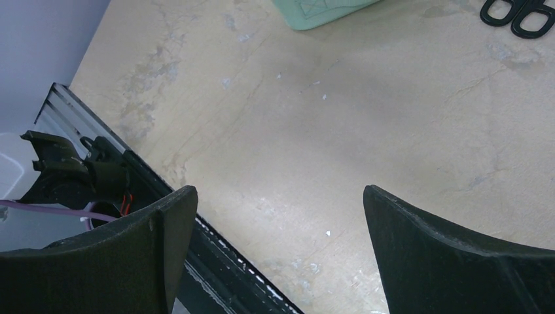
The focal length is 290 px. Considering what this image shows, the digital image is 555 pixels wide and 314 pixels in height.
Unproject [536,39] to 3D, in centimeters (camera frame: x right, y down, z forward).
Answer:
(24.6, -11.9, 27.3)

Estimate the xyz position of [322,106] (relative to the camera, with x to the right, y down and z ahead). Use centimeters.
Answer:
(5.0, -6.8, 35.2)

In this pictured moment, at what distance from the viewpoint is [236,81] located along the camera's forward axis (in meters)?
0.406

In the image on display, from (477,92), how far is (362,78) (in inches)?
4.69

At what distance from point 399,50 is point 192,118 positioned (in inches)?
11.81

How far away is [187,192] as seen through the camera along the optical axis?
134 mm

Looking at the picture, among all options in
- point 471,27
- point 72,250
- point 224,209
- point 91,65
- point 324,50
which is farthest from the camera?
point 91,65

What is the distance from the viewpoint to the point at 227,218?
393mm

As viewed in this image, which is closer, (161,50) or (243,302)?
(243,302)

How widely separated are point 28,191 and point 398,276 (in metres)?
0.400

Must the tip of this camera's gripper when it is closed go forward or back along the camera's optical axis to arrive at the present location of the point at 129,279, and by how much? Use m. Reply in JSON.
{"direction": "back", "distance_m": 0.066}

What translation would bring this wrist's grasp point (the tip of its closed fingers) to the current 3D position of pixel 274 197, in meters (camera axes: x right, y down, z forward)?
(-0.009, 0.031, 0.218)

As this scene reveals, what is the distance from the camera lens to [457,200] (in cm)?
28.7

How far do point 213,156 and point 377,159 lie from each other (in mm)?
225

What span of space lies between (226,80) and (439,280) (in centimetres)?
38.8

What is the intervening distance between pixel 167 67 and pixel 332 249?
1.241 ft

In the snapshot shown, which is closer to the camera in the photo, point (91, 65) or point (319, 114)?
point (319, 114)

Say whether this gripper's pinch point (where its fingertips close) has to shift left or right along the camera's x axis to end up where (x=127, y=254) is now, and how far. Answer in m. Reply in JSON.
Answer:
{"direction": "left", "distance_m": 0.044}

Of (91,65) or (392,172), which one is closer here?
(392,172)

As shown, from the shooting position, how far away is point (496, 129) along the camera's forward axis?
27.9 cm

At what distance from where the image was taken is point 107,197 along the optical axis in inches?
16.73

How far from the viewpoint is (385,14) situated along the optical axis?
1.089 ft

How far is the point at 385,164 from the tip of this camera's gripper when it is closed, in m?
0.205

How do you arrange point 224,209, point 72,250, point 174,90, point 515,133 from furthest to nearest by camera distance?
point 174,90 > point 224,209 > point 515,133 > point 72,250

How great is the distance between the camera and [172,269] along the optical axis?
0.383ft

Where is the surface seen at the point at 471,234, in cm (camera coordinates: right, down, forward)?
(5.5, 2.1, 8.3)

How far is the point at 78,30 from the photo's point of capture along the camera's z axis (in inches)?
21.41
